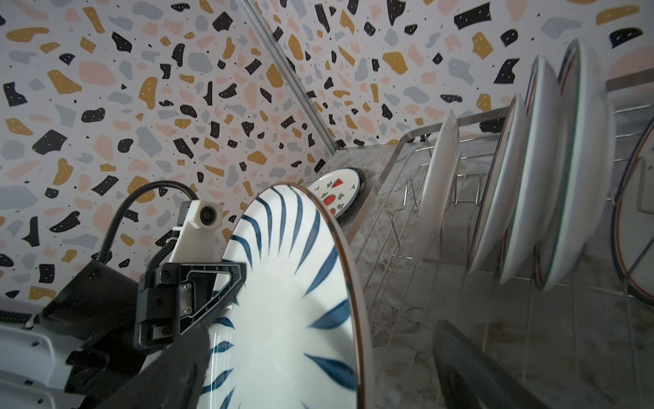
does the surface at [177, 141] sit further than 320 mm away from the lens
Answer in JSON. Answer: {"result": true}
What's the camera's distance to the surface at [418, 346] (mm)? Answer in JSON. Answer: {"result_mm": 276}
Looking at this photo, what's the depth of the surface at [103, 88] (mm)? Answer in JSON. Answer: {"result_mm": 549}
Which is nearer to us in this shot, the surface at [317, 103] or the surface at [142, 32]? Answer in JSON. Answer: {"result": "surface at [142, 32]"}
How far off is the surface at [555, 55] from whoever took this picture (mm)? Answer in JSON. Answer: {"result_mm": 342}
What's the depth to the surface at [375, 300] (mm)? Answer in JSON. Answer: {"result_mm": 350}
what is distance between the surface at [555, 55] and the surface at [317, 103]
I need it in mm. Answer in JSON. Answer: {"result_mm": 591}
